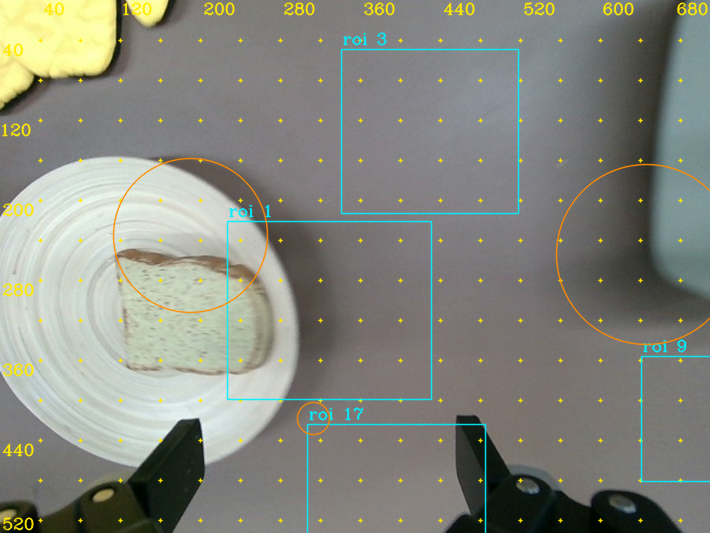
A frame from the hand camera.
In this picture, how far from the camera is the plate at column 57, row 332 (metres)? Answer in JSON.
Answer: {"estimate_m": 0.418}
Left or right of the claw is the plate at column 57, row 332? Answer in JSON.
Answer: {"estimate": "left"}
